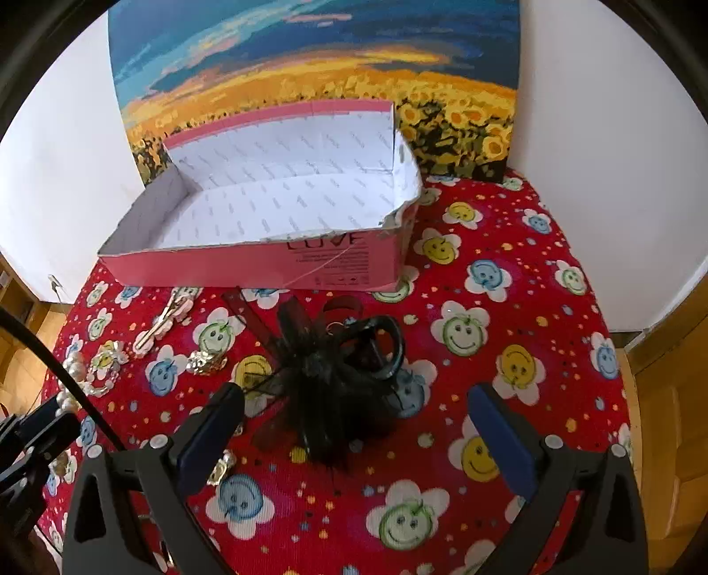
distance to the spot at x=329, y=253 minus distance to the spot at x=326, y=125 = -0.072 m
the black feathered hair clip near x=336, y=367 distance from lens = 0.110 m
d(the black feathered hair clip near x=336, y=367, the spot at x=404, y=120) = 0.249 m
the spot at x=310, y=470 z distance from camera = 0.119 m
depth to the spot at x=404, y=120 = 0.224 m
